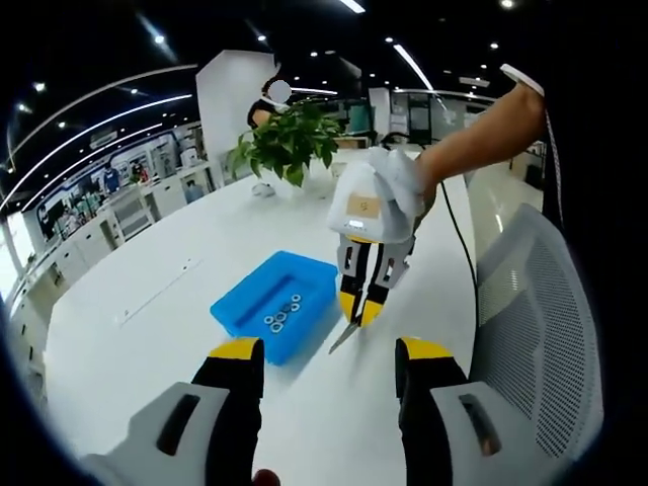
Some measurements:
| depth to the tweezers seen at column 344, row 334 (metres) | 0.26 |
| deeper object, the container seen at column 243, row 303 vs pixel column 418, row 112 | pixel column 418, row 112 |
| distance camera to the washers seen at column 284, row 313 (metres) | 0.31 |
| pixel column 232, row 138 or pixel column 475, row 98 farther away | pixel column 475, row 98 |
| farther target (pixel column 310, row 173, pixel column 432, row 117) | pixel column 432, row 117 |
